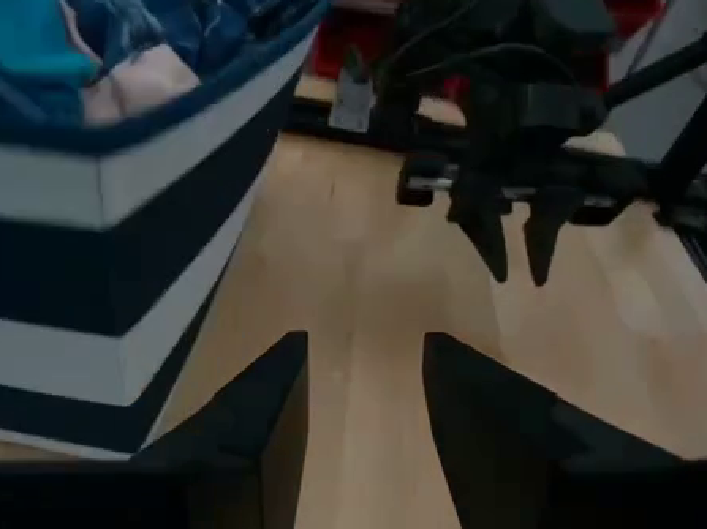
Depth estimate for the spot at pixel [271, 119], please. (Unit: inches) Somewhere near 10.7 in.
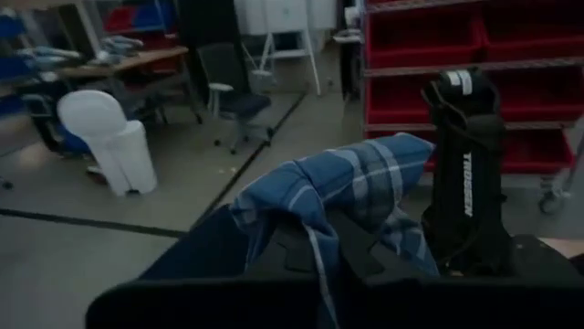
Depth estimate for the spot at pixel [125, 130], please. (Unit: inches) Somewhere near 83.6 in.
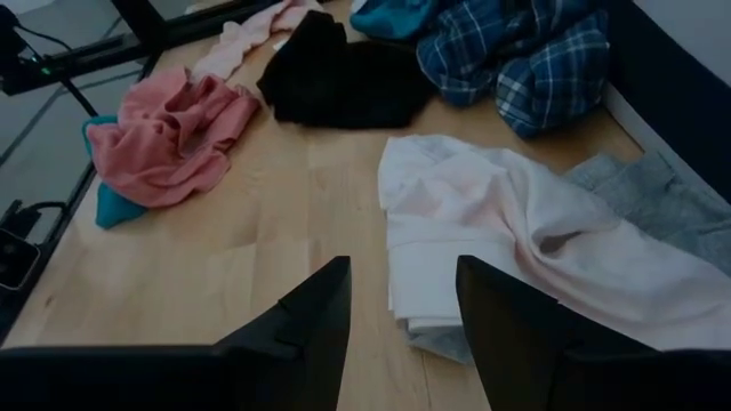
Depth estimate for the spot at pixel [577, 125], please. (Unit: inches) Somewhere near 11.7 in.
